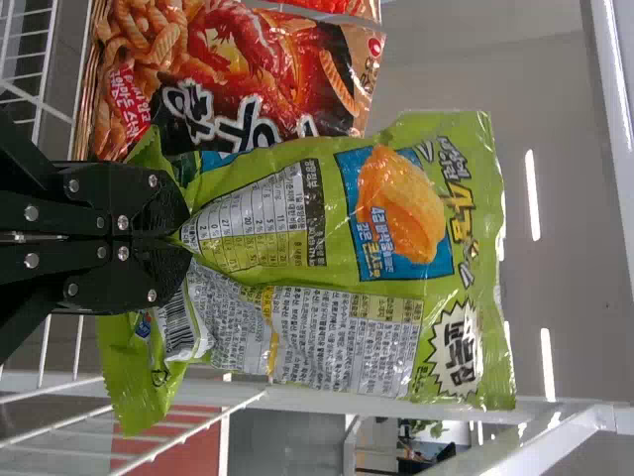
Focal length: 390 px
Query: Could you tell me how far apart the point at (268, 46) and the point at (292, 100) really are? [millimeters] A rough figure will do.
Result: 39 mm
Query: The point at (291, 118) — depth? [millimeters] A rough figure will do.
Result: 268 mm
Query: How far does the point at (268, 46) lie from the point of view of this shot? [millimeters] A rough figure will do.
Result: 263 mm
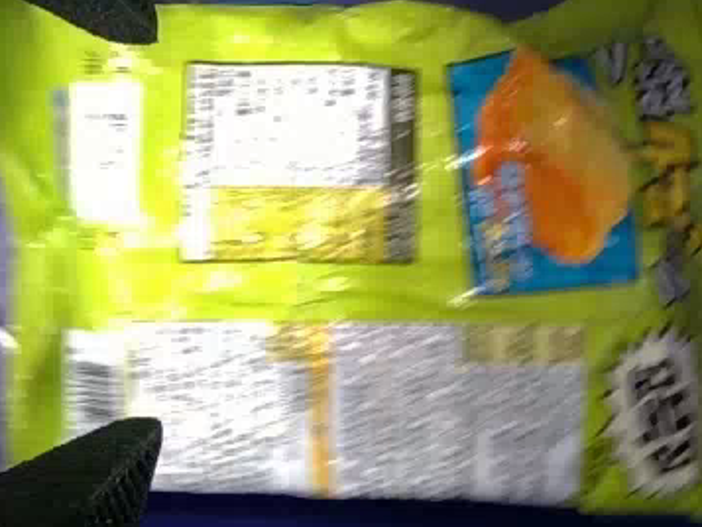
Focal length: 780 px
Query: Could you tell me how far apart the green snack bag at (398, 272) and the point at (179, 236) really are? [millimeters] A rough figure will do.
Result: 63 mm
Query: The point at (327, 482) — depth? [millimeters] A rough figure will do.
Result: 235 mm
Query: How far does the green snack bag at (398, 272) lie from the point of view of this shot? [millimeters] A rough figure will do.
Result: 221 mm
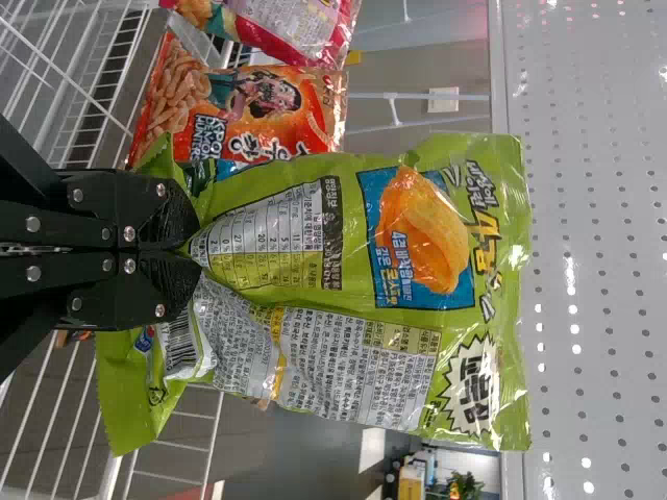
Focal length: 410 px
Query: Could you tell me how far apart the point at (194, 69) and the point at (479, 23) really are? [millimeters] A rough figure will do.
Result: 1721 mm
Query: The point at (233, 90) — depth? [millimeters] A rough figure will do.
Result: 419 mm
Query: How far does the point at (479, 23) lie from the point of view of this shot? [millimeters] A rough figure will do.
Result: 1751 mm
